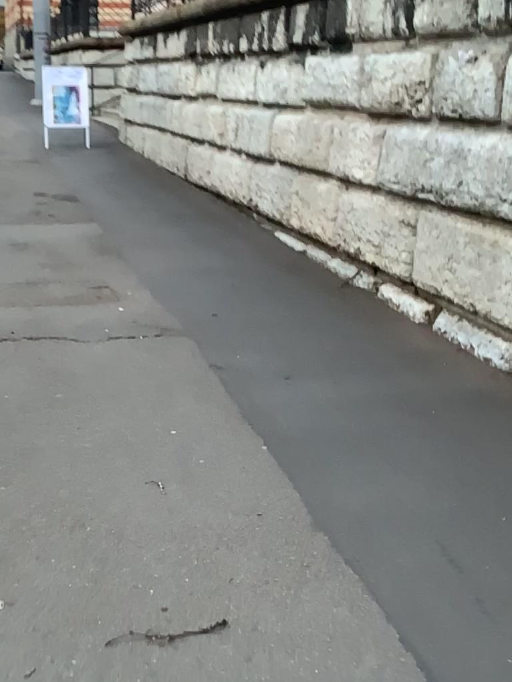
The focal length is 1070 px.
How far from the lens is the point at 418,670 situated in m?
2.66

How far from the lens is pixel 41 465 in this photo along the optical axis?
150 inches

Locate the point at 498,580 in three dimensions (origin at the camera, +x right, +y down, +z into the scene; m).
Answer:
(0.67, 0.66, 3.08)

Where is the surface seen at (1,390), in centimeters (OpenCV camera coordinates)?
(-108, 21, 451)

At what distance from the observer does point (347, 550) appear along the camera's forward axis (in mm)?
3248

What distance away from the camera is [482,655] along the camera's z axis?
2729 mm

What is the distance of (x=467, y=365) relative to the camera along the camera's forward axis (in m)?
5.08

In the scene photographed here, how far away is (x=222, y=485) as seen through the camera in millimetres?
3687

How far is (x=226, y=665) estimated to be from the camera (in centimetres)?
267

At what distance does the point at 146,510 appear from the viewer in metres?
3.48

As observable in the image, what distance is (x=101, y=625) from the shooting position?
111 inches

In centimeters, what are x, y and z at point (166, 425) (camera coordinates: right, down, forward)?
(-35, 33, 422)
